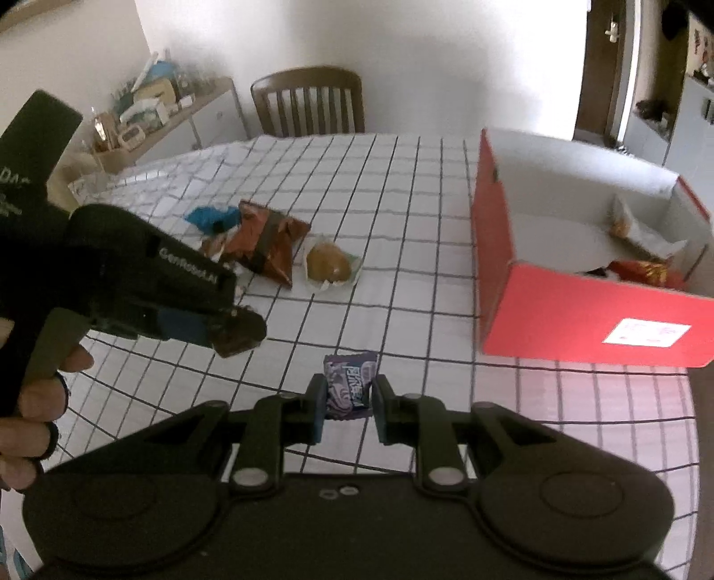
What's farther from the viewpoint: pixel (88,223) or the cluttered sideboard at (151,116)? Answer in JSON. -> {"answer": "cluttered sideboard at (151,116)"}
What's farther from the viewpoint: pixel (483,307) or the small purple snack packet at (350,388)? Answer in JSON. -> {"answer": "pixel (483,307)"}
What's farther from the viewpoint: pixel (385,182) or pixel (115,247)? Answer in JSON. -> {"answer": "pixel (385,182)"}
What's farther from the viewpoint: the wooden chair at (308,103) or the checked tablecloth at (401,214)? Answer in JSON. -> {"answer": "wooden chair"}
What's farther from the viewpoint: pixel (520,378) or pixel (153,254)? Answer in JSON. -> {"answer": "pixel (520,378)"}
